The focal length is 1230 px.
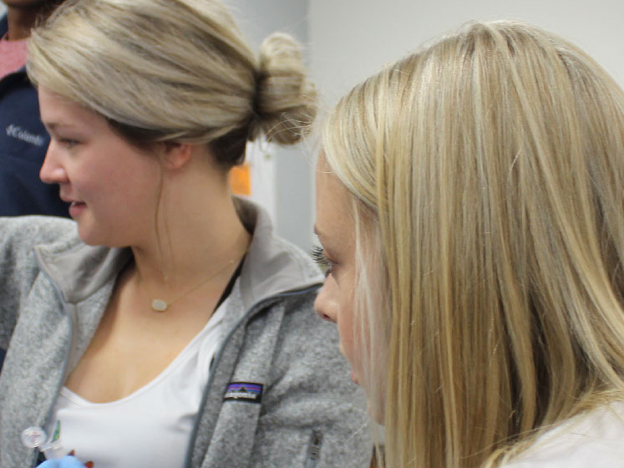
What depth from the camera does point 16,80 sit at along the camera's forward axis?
186cm

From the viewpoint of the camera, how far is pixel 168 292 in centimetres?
135

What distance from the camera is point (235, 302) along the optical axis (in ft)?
4.19

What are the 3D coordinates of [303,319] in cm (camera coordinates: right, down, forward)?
(-1, 9, 127)

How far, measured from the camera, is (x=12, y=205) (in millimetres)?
1803

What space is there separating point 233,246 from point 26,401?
0.91 feet

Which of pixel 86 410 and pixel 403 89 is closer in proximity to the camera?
pixel 403 89

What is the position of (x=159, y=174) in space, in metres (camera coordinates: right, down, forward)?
(-0.16, -0.06, 1.30)

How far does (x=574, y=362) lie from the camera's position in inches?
29.7

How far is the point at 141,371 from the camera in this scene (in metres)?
1.29

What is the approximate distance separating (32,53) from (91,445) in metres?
0.42

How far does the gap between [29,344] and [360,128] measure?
64 cm

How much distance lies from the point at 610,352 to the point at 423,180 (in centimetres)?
16

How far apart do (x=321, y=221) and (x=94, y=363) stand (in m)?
0.54

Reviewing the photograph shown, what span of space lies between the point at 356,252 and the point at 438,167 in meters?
0.10

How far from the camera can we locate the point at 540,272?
760 millimetres

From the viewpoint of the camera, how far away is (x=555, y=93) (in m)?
0.78

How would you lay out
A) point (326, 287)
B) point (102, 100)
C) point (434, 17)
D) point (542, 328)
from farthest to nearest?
1. point (434, 17)
2. point (102, 100)
3. point (326, 287)
4. point (542, 328)

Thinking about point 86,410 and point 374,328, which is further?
point 86,410

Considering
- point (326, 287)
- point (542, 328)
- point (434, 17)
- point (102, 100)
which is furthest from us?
point (434, 17)

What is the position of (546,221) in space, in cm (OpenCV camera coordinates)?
(14, -1, 76)

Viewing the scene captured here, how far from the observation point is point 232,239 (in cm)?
136

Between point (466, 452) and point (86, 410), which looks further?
point (86, 410)
